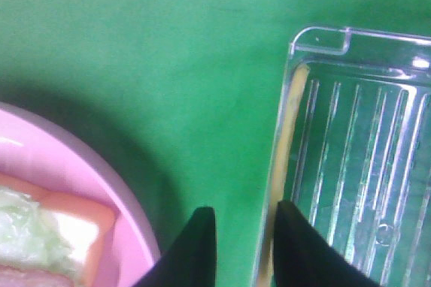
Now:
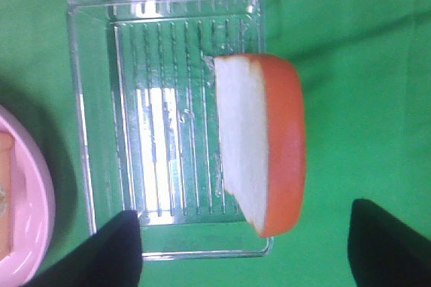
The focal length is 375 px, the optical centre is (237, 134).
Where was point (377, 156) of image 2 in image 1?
out of view
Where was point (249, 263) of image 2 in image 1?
out of view
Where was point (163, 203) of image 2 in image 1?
out of view
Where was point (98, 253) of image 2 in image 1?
on the gripper
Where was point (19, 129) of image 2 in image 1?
[141, 219]
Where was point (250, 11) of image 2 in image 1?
out of view
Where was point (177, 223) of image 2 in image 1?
out of view
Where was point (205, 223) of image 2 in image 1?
out of view
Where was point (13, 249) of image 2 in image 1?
out of view
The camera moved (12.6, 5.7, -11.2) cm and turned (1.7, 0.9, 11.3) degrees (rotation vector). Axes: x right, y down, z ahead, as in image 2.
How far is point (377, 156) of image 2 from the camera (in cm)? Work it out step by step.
In image 1: out of view, so can't triangulate
Depth ≈ 30.7 cm
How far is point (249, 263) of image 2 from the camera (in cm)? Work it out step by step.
In image 1: out of view, so can't triangulate
Depth ≈ 32.6 cm
